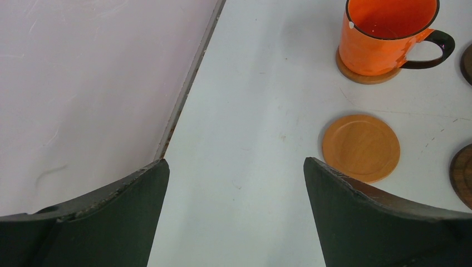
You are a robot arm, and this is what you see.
gripper lateral delta to the orange cup (inches; count left as positive): -8
hand lateral shift for the smooth tan coaster @ (x=361, y=144) (inches; use signs: + is left): -6
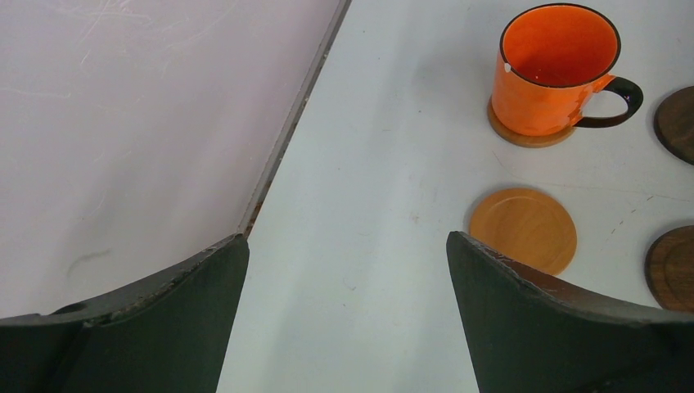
gripper lateral delta to the smooth tan coaster @ (x=521, y=223) (inches; positive means left): -6
hand lateral shift for the orange cup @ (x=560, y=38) (inches; positive means left): -8
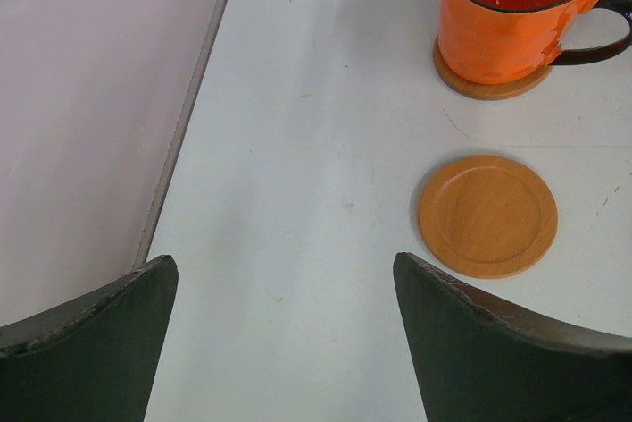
gripper lateral delta to the tan coaster @ (x=488, y=210) (inches; positive means left): -6
